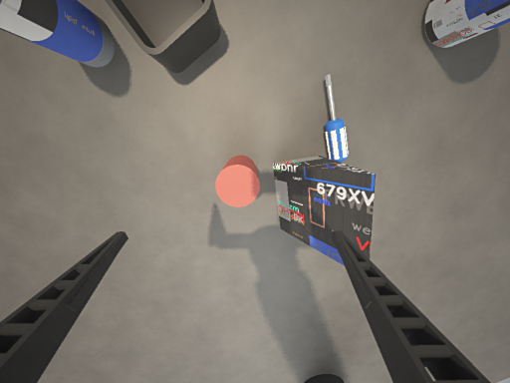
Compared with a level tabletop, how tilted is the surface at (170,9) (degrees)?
0 degrees
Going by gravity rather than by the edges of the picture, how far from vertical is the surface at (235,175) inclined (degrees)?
90 degrees
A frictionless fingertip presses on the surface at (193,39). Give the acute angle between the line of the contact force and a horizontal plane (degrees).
0 degrees
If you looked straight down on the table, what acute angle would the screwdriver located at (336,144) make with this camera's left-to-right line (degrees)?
74 degrees
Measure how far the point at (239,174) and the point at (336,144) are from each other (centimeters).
11 centimeters
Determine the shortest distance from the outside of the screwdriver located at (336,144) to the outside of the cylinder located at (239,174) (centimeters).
8 centimeters
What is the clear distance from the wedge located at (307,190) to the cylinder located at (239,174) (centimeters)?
2 centimeters
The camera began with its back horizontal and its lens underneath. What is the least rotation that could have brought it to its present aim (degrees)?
19 degrees
